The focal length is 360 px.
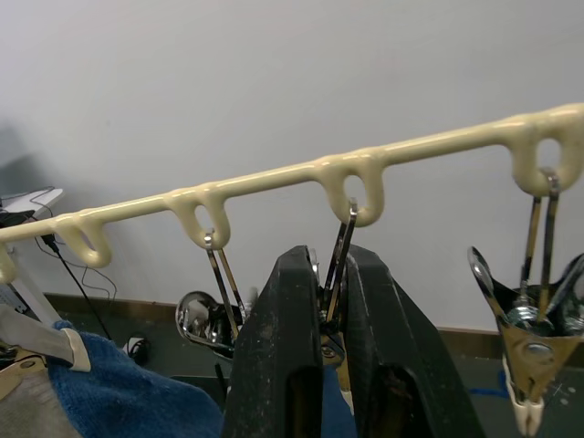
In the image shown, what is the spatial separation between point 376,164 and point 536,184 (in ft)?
0.150

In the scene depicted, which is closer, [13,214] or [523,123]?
[523,123]

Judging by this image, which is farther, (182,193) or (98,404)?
(98,404)

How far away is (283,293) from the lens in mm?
73

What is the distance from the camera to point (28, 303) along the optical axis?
92.3cm

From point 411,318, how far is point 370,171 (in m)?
0.043

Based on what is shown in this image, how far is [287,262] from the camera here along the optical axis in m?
0.083

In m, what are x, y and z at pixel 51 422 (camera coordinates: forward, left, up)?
(0.163, 0.112, -0.096)

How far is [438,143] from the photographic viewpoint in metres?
0.094

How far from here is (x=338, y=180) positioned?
0.322 ft

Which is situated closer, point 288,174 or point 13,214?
point 288,174

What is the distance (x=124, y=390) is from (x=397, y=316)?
18.0 cm

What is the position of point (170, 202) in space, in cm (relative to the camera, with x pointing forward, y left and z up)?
(11.3, 3.9, 0.5)

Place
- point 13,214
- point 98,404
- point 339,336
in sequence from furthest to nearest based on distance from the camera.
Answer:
point 13,214, point 98,404, point 339,336

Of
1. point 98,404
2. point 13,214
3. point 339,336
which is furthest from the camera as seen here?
point 13,214

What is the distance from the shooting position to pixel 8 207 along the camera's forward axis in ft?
3.028

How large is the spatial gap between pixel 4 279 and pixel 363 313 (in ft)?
0.562

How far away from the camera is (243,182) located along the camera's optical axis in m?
0.105

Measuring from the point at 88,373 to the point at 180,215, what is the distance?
12.3 centimetres

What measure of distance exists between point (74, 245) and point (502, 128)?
0.137 m

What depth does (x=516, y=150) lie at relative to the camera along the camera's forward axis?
9.2 centimetres

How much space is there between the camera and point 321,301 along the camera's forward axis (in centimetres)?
8.9

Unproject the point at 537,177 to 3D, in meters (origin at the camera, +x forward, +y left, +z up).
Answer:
(0.097, -0.068, 0.011)
